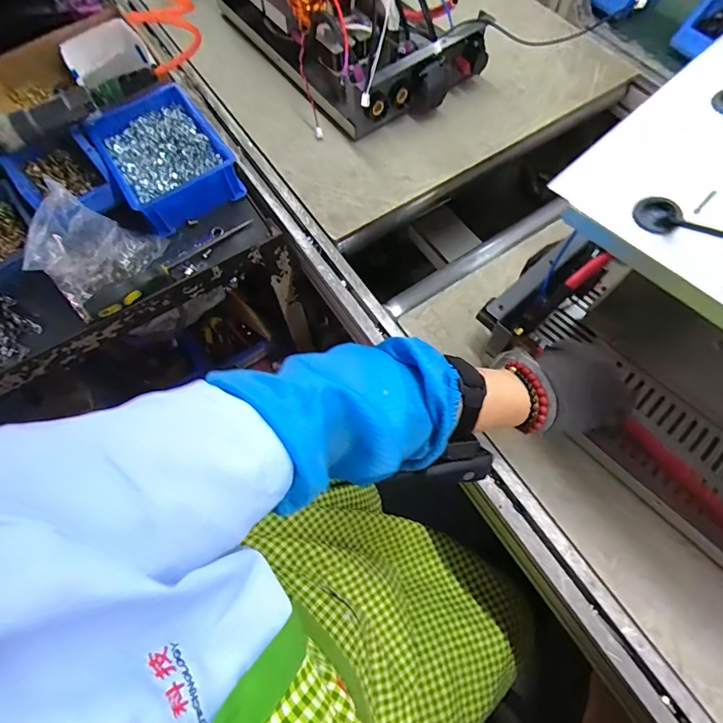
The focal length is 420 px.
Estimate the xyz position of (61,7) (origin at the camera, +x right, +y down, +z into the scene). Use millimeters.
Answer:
(-558, -659, 789)

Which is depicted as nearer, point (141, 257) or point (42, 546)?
point (42, 546)

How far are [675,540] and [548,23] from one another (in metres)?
0.844

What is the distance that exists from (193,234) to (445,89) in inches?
16.95

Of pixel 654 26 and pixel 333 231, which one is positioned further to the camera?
pixel 654 26

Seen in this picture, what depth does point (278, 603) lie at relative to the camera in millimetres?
249

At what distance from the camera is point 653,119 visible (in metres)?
0.309

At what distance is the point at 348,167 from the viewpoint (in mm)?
644

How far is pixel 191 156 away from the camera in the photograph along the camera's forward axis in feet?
1.986

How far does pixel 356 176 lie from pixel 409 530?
528mm

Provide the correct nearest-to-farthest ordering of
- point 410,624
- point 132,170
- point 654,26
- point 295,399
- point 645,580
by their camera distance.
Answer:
point 295,399
point 645,580
point 410,624
point 132,170
point 654,26

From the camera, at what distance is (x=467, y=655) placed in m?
0.518

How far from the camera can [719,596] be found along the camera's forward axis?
0.402m

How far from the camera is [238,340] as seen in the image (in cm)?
93.5

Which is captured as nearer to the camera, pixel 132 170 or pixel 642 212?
pixel 642 212

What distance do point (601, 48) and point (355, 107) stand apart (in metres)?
0.467

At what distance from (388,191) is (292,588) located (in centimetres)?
53.8

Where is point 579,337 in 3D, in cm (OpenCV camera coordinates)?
(26.7, -3.0, 52.1)

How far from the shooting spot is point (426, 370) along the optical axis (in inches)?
12.81

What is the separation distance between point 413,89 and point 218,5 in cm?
44.1

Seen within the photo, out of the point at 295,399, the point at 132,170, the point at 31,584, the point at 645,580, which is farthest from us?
the point at 132,170

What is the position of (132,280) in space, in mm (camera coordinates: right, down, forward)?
(-304, -108, 562)

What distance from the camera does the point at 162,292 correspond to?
54.8 centimetres
